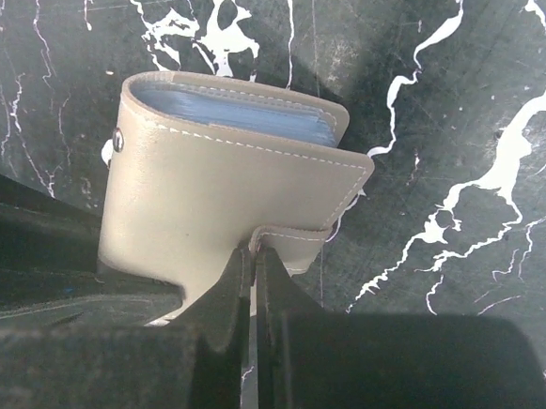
**Range to point (53, 25)?**
Around 15.6cm.

**Checking: how far is point (53, 25) from point (255, 48)?**
Around 8.6cm.

**i need the depth for point (53, 161)**
Around 20.0cm.

**Give an estimate of the distance between point (407, 234) and point (8, 59).**
Around 18.2cm.

**Is the distance from the camera to point (407, 234) smaller than the distance from the camera to point (67, 199)?**
Yes.

